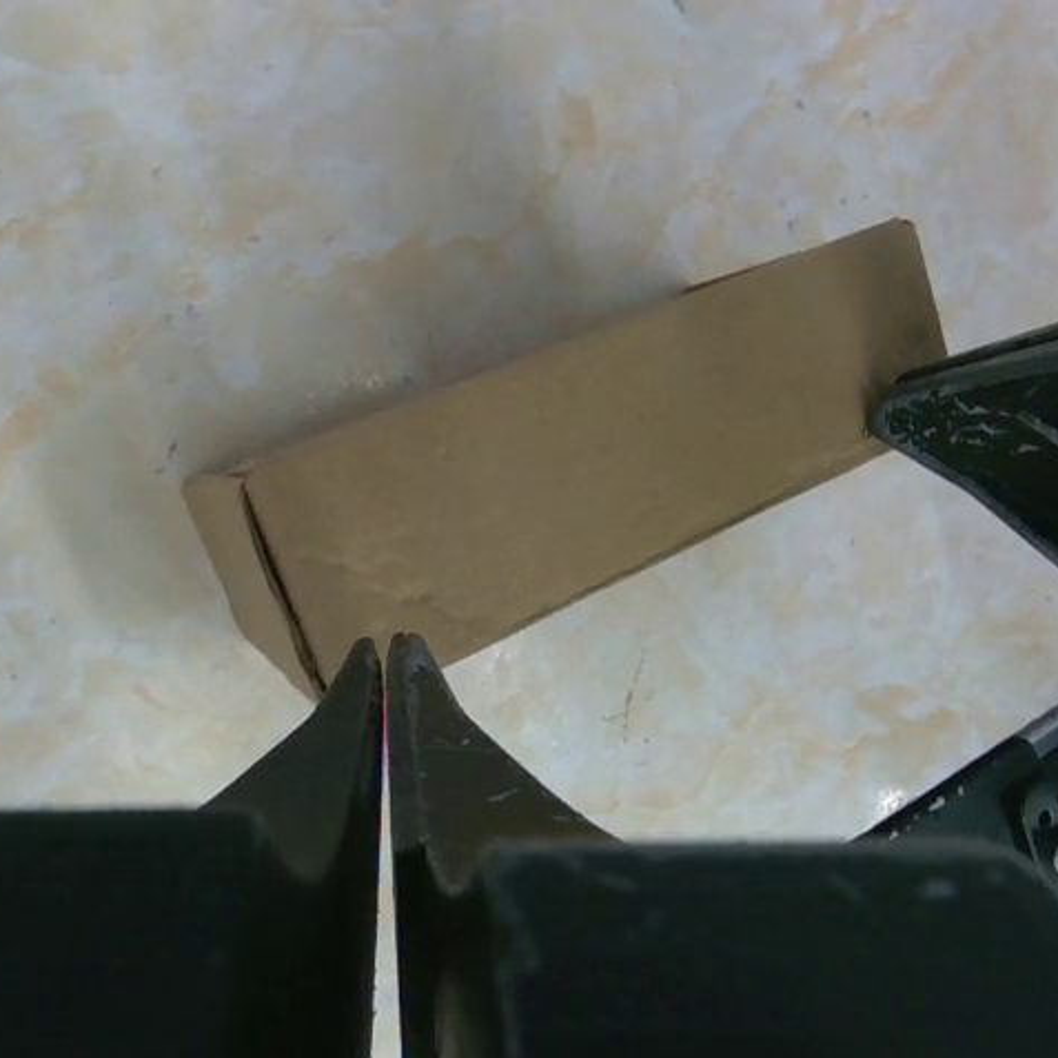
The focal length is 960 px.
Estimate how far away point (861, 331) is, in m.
0.231
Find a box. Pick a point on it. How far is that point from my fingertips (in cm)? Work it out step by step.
Where the fingertips would meet: at (390, 657), depth: about 14.9 cm
Box: at (442, 520), depth: about 19.6 cm
Ahead = object depth - fingertip depth = 19.6 - 14.9 = 4.7 cm
Right of the fingertips: about 1.1 cm
Down from the fingertips: about -2.2 cm
Straight-line distance = sqrt(ahead^2 + right^2 + down^2) = sqrt(4.7^2 + 1.1^2 + (-2.2)^2) = 5.3 cm
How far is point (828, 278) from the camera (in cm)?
22.8
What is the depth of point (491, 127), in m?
0.297
